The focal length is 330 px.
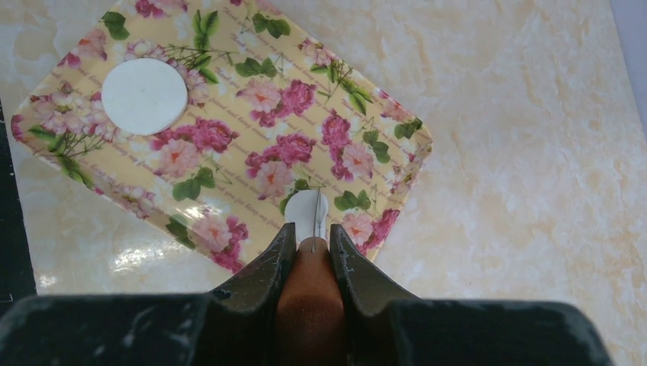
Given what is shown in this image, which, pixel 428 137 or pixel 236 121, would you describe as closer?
pixel 236 121

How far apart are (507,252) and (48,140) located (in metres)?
0.443

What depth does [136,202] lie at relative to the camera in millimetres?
261

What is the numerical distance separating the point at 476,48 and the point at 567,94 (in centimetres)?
14.4

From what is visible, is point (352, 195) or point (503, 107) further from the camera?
point (503, 107)

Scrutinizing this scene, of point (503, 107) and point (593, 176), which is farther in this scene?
point (593, 176)

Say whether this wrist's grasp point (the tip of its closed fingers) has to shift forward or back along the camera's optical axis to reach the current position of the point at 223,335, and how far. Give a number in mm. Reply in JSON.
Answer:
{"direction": "back", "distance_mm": 118}

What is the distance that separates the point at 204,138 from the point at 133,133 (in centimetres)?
5.3

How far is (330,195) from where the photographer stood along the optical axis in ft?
1.005

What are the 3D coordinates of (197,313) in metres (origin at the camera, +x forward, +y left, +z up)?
(0.033, 0.013, -0.013)

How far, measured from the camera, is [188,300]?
34mm

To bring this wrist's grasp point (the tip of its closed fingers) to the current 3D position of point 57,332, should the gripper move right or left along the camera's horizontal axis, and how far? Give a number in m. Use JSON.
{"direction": "left", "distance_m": 0.022}

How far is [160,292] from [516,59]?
455mm

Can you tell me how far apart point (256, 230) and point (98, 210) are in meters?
0.123

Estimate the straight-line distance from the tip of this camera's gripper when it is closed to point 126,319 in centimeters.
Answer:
11.8

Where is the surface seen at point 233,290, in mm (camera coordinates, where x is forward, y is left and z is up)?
(77, 21, -25)

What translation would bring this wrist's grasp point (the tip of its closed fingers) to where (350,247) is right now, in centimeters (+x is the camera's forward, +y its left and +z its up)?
(-3.6, -1.3, -0.1)

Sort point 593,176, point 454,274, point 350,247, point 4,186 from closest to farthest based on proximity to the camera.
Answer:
point 350,247
point 4,186
point 454,274
point 593,176

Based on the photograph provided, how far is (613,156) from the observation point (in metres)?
0.428

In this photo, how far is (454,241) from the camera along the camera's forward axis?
0.345 meters

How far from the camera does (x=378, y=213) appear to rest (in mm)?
320

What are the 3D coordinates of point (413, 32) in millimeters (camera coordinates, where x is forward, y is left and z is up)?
(356, -98, 166)

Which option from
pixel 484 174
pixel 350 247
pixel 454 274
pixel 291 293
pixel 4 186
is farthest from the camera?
pixel 484 174

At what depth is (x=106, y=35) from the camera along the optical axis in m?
0.264

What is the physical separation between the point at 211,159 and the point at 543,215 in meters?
0.372

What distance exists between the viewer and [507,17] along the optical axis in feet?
1.307

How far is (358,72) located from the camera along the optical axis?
330mm
